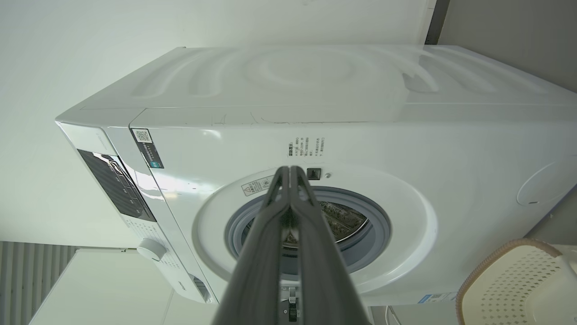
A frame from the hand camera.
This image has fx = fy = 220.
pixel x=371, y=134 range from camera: 285 mm
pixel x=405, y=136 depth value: 289 mm
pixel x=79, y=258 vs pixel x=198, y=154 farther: pixel x=79, y=258
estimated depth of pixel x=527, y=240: 328 mm
